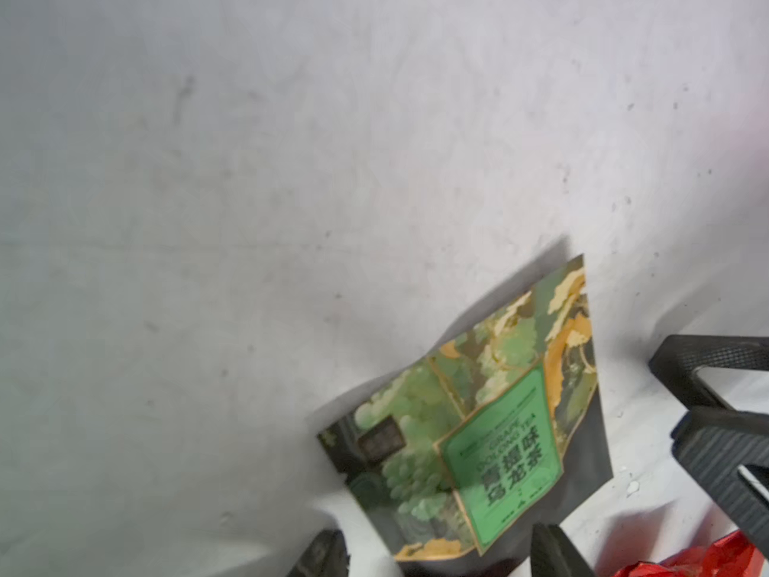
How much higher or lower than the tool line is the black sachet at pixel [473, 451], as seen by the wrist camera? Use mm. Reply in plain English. In the tool frame, the up-or-down offset from the tool line to the black sachet at pixel [473, 451] is 9 mm up.
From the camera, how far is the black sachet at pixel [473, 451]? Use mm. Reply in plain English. The depth of the black sachet at pixel [473, 451] is 108 mm.
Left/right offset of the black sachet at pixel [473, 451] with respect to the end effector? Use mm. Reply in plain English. To be in line with the black sachet at pixel [473, 451], the fingertips should slide 13 mm right.
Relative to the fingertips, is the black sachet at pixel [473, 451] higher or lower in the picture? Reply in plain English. In the picture, the black sachet at pixel [473, 451] appears higher than the fingertips.
